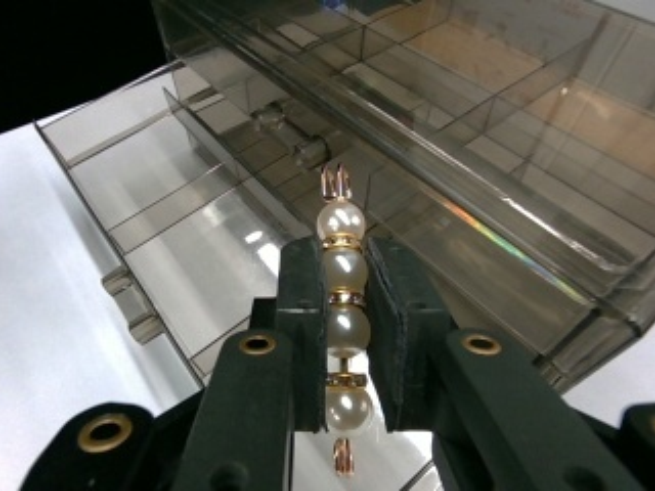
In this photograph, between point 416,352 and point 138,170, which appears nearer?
point 416,352

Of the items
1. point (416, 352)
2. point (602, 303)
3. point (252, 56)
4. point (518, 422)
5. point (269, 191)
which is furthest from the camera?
point (269, 191)

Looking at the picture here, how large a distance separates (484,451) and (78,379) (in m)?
0.19

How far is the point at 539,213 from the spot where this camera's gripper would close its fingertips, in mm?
53

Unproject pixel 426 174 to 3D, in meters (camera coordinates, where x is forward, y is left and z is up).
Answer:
(0.123, -0.027, 0.019)

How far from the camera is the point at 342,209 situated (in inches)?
4.05

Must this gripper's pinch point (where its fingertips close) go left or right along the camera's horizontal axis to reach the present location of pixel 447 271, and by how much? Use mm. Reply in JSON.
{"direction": "right", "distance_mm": 34}

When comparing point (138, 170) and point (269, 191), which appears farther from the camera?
point (138, 170)

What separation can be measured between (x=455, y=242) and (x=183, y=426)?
89mm

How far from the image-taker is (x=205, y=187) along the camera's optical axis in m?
0.26

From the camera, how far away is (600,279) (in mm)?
103

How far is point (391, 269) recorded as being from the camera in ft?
0.29

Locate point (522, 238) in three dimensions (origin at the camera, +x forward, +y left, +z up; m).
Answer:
(0.110, -0.047, 0.002)

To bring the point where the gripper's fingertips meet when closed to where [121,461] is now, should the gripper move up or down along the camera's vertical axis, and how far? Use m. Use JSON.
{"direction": "down", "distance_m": 0.019}

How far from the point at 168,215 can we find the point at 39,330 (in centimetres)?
8.7

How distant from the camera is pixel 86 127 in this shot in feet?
0.96

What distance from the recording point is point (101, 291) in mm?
219

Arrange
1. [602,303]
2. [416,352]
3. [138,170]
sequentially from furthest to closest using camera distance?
1. [138,170]
2. [602,303]
3. [416,352]

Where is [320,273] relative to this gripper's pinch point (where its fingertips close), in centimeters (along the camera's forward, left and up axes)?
(-2.4, 0.4, 0.1)

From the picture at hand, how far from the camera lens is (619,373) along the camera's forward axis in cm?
19.8

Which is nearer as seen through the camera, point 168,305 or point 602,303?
point 602,303

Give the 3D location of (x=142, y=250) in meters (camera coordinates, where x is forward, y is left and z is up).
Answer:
(0.235, 0.100, -0.003)

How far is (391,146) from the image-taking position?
129mm

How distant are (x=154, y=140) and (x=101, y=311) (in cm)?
13.0

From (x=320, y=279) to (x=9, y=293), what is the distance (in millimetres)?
208

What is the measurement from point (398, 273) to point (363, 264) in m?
0.01

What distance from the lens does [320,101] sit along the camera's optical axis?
144 millimetres
